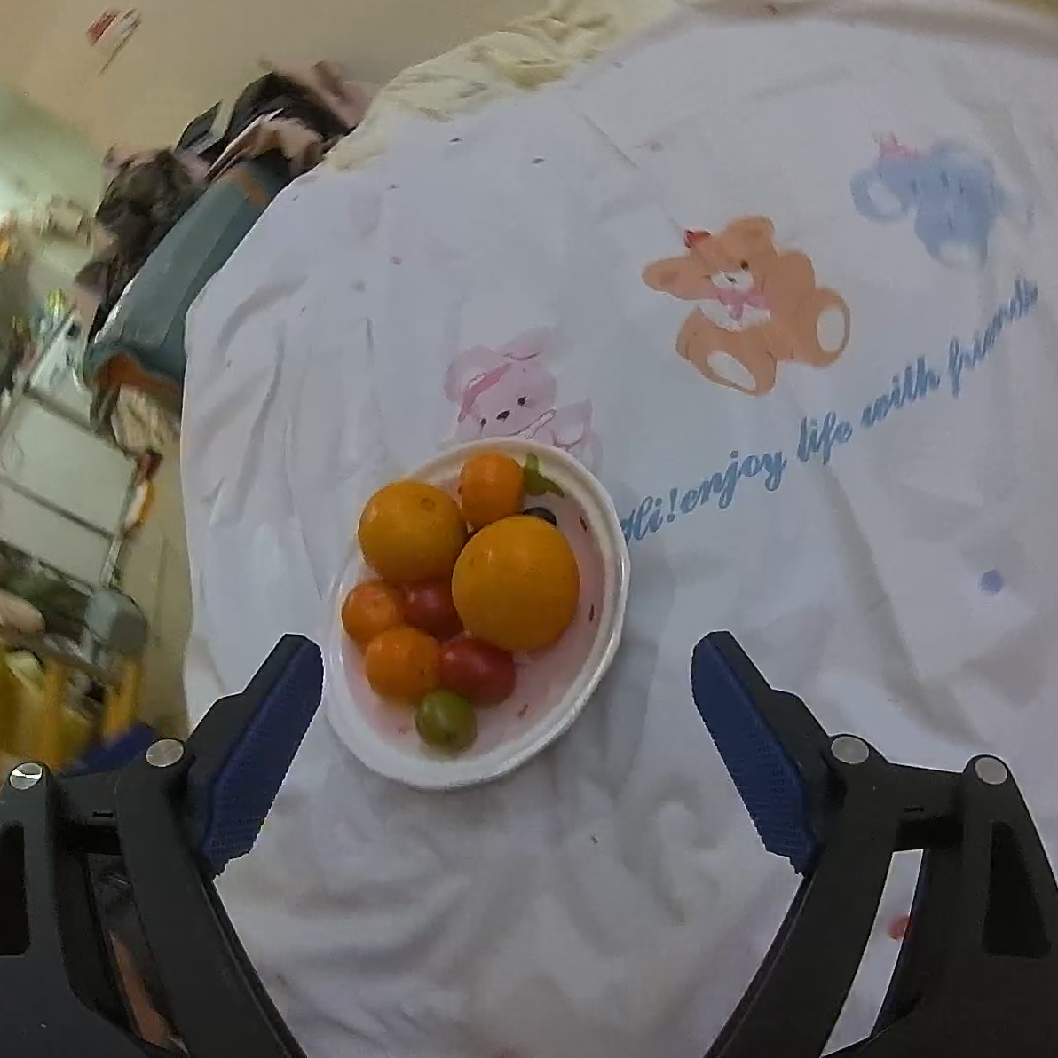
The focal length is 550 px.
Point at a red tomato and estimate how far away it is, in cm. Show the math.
Position in the image: (476, 667)
Endpoints: (440, 656), (513, 688)
Span in the image = sqrt((513 - 440)^2 + (688 - 656)^2) = 80 px
Actual span ≈ 3.9 cm
Depth = focal length * actual span / span in the image = 550 * 3.9 / 80 = 26.8 cm
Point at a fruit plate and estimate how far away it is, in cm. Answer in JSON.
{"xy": [560, 675], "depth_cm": 24.7}
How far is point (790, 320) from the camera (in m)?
0.253
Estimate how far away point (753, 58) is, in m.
0.371
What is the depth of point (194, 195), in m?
0.680
